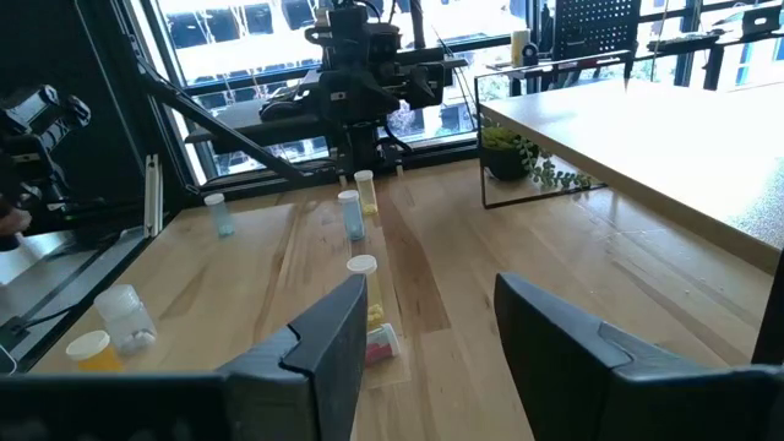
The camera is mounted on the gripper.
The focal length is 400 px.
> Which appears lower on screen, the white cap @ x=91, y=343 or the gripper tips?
the white cap @ x=91, y=343
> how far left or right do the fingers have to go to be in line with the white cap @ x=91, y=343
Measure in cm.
left by 25.0 cm
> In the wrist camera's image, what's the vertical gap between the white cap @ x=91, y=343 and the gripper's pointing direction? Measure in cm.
down by 13.9 cm
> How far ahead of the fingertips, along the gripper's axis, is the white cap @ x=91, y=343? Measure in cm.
about 15.4 cm
